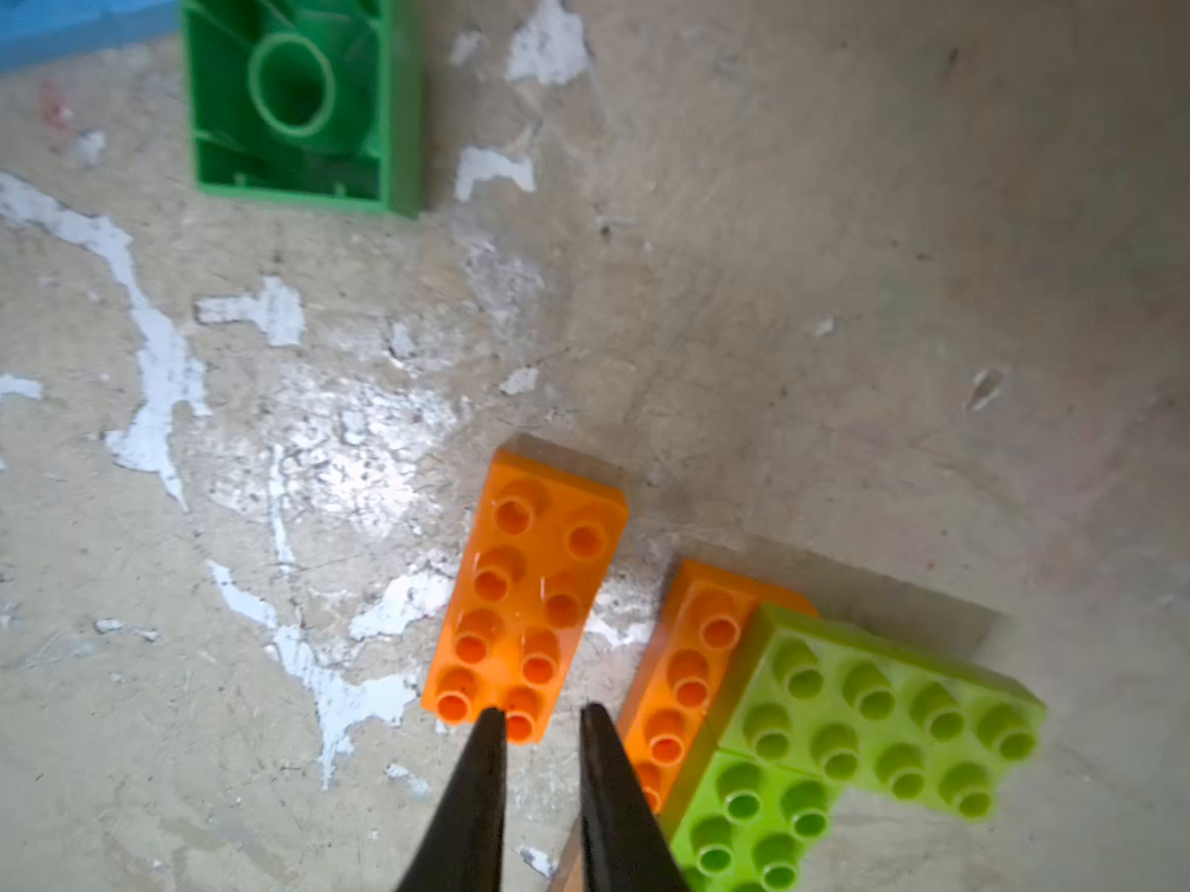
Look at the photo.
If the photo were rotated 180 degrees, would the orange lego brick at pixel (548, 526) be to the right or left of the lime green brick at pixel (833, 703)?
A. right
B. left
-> A. right
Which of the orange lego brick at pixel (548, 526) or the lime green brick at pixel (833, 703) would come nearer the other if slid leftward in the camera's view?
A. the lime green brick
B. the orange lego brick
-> A. the lime green brick
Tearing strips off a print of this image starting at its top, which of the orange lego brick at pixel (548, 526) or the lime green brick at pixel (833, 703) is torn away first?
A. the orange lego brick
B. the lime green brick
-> A. the orange lego brick
